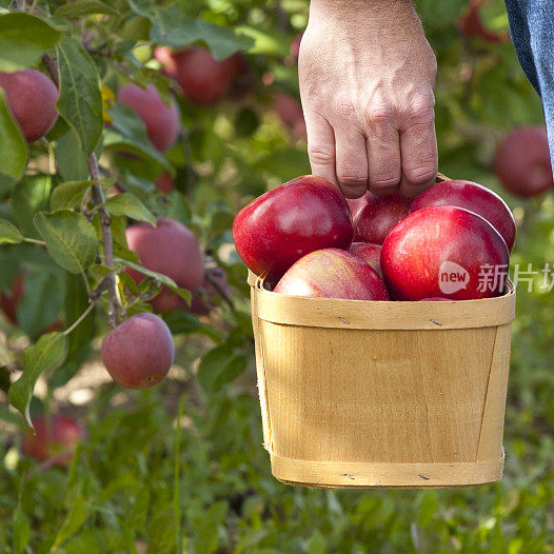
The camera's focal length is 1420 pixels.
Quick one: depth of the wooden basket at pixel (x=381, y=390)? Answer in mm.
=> 956 millimetres, roughly.
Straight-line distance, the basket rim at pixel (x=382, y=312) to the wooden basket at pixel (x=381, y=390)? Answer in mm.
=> Around 60 millimetres, point to point.
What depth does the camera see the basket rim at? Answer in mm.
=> Approximately 929 millimetres.
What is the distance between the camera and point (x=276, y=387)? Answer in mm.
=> Around 981 millimetres.
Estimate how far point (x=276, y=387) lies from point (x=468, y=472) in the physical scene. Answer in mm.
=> Somewhere around 144 millimetres.
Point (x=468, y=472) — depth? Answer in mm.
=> Close to 976 millimetres.
